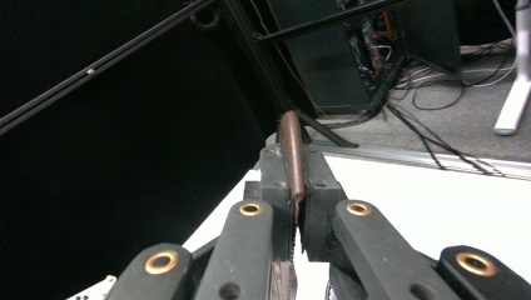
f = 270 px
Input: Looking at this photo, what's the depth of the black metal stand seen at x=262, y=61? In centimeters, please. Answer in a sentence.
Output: Its depth is about 143.9 centimetres.
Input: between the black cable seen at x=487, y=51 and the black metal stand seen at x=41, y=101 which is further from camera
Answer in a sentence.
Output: The black cable is the farther one.
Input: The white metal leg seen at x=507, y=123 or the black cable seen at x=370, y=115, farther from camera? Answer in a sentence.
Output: The black cable lies farther out.
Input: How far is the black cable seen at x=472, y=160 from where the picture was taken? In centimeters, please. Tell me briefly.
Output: Roughly 114.1 centimetres from the viewpoint.
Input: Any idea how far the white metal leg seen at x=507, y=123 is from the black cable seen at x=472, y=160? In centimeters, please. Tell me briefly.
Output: roughly 22.1 centimetres
